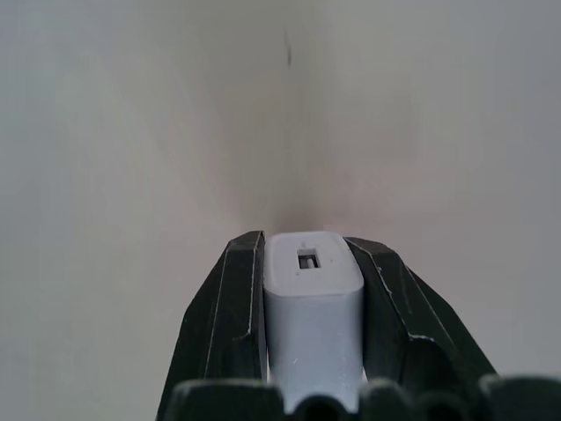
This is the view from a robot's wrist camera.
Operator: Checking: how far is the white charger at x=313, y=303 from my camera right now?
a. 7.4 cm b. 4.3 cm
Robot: a
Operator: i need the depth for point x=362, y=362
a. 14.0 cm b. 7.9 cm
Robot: b
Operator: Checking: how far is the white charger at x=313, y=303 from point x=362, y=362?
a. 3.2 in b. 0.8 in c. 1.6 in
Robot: b
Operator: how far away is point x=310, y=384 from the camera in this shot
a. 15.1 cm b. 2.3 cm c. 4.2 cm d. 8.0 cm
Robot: d
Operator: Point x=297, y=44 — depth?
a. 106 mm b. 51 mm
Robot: a
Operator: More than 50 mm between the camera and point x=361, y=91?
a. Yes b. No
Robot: a
